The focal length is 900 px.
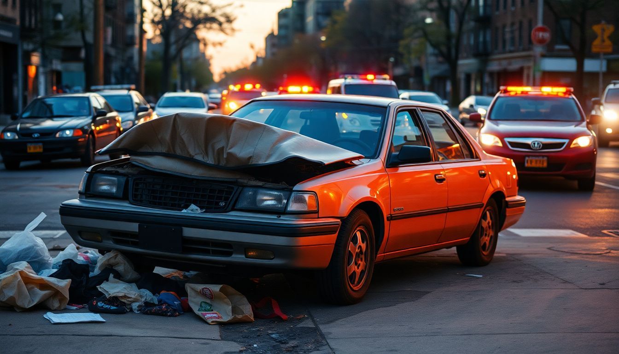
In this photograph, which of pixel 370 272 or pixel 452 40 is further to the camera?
pixel 452 40

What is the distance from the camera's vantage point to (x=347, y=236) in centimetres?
588

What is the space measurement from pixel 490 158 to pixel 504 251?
136 cm

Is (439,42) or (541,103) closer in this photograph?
(541,103)

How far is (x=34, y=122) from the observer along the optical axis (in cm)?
1811

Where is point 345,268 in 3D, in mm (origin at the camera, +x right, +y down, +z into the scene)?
(237, 603, 5941)

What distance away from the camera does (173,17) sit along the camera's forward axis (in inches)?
2517

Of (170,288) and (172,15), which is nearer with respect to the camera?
(170,288)

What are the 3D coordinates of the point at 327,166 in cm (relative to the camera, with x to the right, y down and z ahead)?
(12, -7, 596)

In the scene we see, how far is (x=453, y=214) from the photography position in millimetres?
7293

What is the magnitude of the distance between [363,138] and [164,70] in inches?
2536

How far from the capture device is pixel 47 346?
189 inches

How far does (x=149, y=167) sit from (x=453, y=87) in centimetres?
6482

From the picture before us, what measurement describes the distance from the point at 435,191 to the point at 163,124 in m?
2.21

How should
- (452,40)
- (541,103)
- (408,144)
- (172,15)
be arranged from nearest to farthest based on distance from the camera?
(408,144) < (541,103) < (172,15) < (452,40)

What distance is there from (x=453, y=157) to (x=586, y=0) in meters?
40.0

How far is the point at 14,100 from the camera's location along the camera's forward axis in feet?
131

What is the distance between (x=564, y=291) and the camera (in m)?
6.92

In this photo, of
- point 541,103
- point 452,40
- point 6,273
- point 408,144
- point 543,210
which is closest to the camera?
point 6,273

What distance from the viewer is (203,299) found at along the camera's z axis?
573cm

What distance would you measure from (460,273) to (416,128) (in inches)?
57.2

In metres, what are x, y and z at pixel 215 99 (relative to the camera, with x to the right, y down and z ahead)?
(-7.59, -6.22, 72.19)

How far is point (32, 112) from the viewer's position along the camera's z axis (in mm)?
18781
